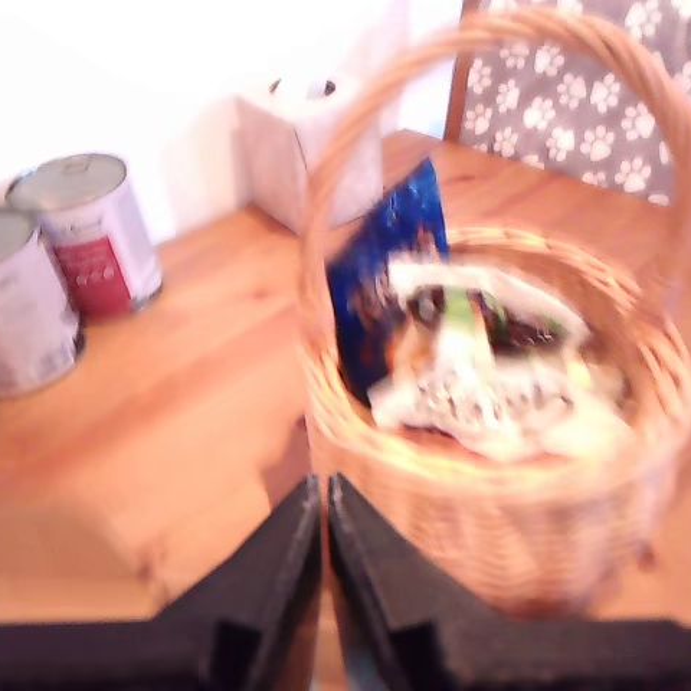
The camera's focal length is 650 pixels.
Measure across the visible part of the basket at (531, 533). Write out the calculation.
Real size ≈ 18.2 cm
Opposite edges: (299, 300), (666, 316)
Size in pixels = √((666 - 299)² + (316 - 300)²) = 367 px
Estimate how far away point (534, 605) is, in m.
0.29
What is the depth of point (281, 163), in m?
0.61
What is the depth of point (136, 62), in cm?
57.8
